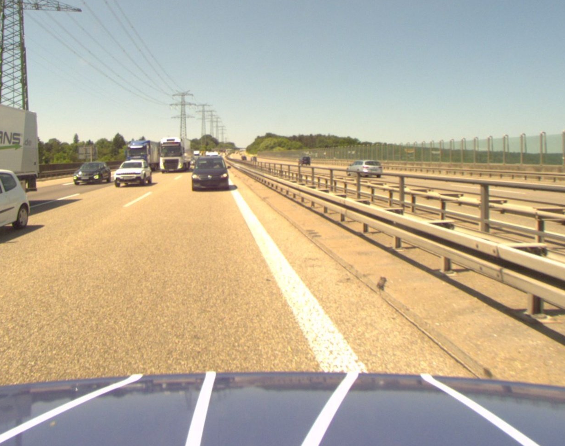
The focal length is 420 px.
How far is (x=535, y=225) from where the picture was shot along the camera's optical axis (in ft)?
22.8

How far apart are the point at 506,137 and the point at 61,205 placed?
35.9 metres

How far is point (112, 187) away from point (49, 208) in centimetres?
1042

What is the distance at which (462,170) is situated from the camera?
42.2m

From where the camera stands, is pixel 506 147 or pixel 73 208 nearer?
pixel 73 208

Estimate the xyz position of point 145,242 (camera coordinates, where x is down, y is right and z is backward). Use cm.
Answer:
(41, -282, -828)

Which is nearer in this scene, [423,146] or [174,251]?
[174,251]

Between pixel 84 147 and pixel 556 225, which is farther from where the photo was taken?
pixel 84 147

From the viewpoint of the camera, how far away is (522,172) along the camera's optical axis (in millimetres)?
36372

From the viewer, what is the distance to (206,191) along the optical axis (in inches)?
795

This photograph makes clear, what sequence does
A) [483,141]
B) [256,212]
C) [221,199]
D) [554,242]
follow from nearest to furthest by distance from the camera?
[554,242] < [256,212] < [221,199] < [483,141]

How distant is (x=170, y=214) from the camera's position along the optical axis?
1219 centimetres

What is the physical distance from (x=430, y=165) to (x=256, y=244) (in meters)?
45.7

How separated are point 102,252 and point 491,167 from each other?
39.3 metres

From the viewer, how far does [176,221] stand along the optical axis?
10.9 meters

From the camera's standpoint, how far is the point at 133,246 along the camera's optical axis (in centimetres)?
794

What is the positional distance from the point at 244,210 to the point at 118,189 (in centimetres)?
1230

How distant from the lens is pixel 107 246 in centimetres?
793

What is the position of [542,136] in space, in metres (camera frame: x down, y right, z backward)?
(-6.60, 18.65, -34.16)

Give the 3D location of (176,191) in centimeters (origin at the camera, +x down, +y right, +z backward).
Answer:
(-150, -537, -2009)

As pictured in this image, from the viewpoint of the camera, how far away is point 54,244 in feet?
26.3

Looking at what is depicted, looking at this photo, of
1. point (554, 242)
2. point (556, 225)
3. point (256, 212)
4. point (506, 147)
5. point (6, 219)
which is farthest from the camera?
point (506, 147)

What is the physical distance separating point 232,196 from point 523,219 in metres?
11.8
